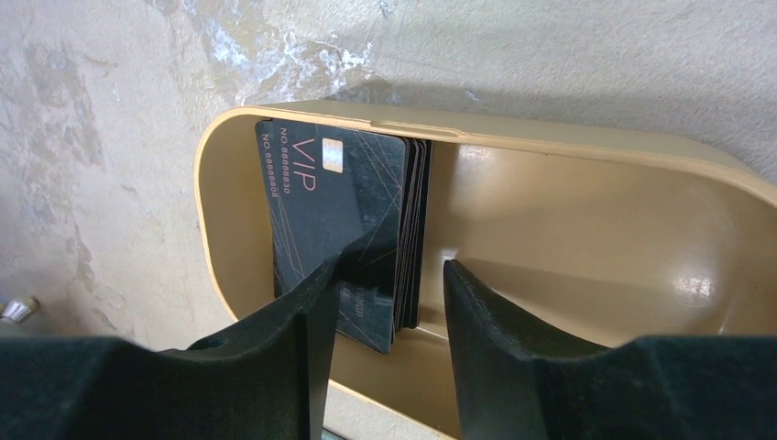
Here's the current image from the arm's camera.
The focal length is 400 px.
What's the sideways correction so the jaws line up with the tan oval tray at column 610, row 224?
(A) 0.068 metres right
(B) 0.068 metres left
A
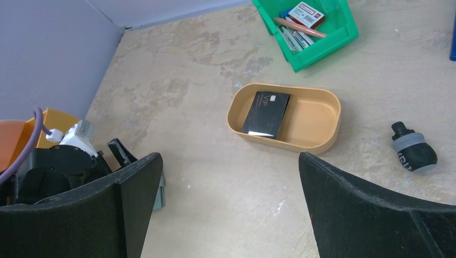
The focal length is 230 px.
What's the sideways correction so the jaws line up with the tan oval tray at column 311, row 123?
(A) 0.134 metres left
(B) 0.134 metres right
B
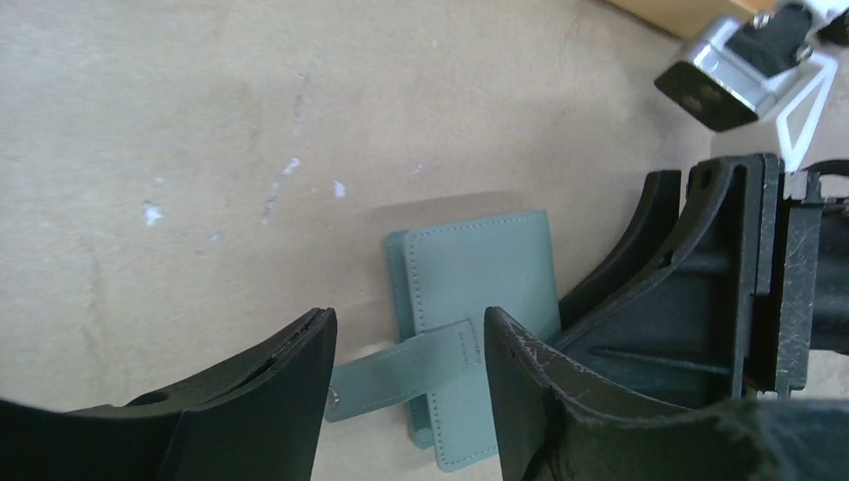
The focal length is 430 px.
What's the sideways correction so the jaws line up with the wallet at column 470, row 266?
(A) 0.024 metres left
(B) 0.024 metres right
B
